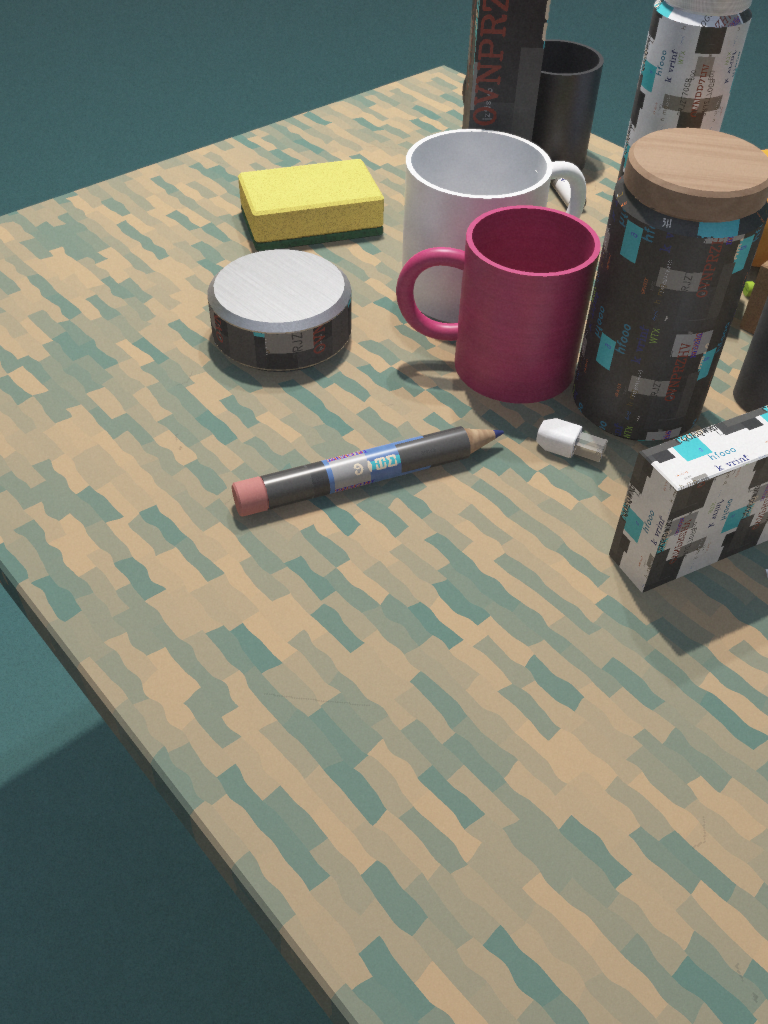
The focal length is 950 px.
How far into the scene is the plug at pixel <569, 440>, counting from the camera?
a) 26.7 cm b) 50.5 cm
b)
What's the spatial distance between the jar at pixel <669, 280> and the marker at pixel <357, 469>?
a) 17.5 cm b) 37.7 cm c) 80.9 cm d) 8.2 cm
a)
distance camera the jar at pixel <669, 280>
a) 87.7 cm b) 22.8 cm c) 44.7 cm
c)
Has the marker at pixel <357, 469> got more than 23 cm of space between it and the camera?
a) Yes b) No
a)
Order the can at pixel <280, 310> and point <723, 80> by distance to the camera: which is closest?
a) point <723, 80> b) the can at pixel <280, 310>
b)
